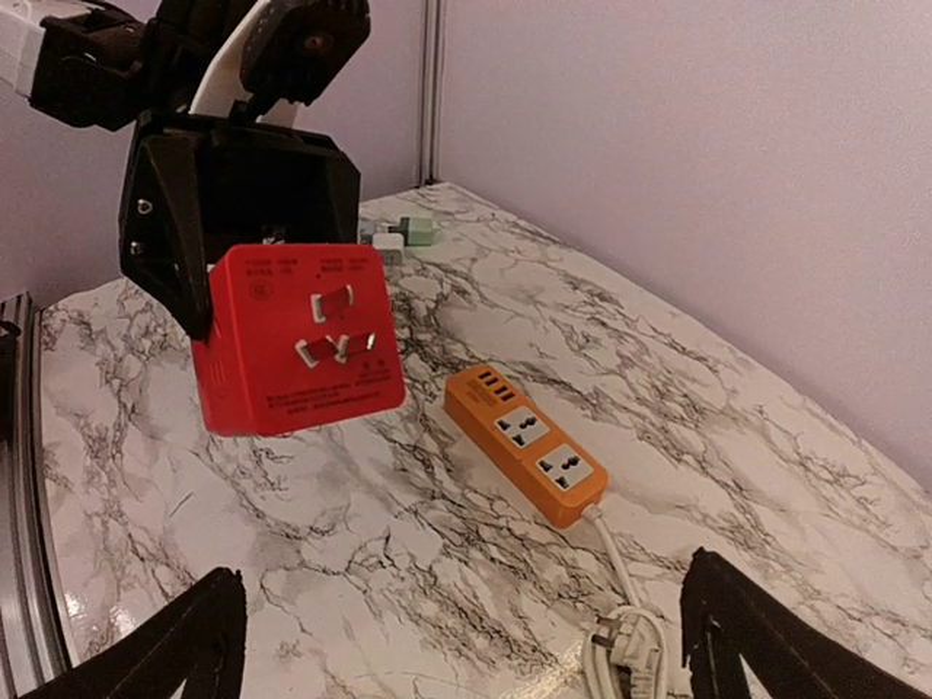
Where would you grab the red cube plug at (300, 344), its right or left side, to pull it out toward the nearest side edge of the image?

Left

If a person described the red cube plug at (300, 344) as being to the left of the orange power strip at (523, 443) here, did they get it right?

Yes

